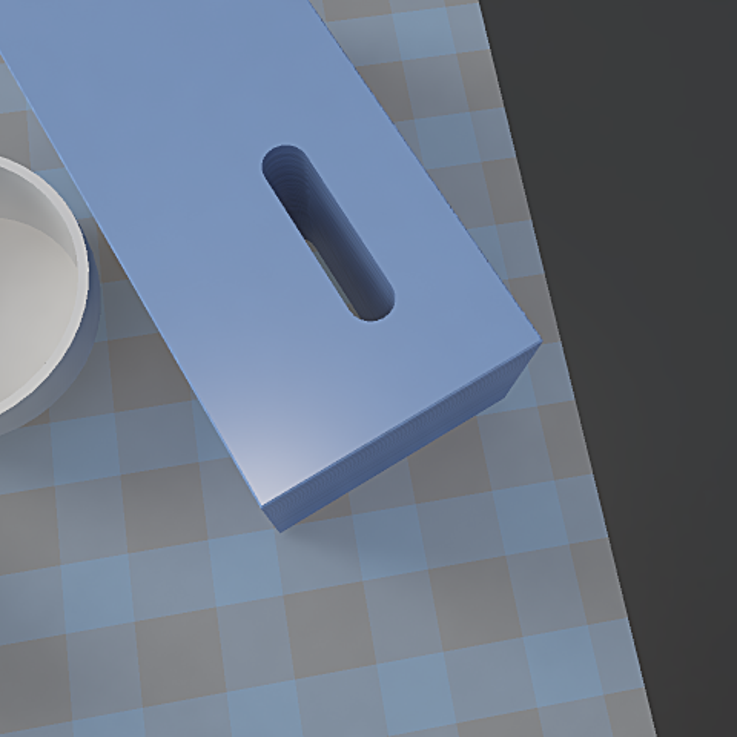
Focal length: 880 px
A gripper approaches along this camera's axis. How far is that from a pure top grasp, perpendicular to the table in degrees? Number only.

16

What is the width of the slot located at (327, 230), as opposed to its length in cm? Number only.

1.2

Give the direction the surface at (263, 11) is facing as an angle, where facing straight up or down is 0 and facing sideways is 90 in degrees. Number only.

0

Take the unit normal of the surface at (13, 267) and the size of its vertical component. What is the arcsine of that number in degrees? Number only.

90

